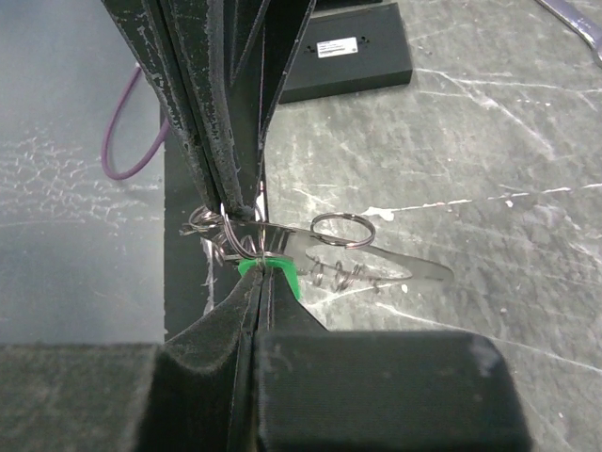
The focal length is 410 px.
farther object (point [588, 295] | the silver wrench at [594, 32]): silver wrench at [594, 32]
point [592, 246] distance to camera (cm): 41.2
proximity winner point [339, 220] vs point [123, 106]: point [339, 220]
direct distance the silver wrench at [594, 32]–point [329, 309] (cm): 43.8
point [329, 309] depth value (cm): 42.0
